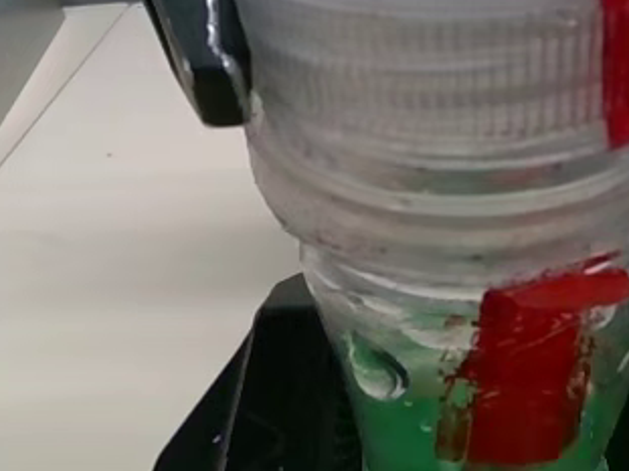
Query: Tell me the distance between the camera and pixel (x=27, y=154). Use a full sentence.
Result: The distance between the lens and pixel (x=27, y=154) is 19 in.
Query: What's the camera depth reading for pixel (x=538, y=383)? Use a full sentence.
Result: Pixel (x=538, y=383) is at a depth of 2 in.
Query: please estimate depth for pixel (x=490, y=354)
Use a full sentence.
Result: Pixel (x=490, y=354) sits 2 in from the camera.
Query: What's the depth of pixel (x=332, y=350) in this frame? Use a full sentence.
Result: The depth of pixel (x=332, y=350) is 3 in.
Query: What's the distance between pixel (x=27, y=154) and pixel (x=383, y=391)? Use a full sentence.
Result: Pixel (x=27, y=154) and pixel (x=383, y=391) are 18 in apart.
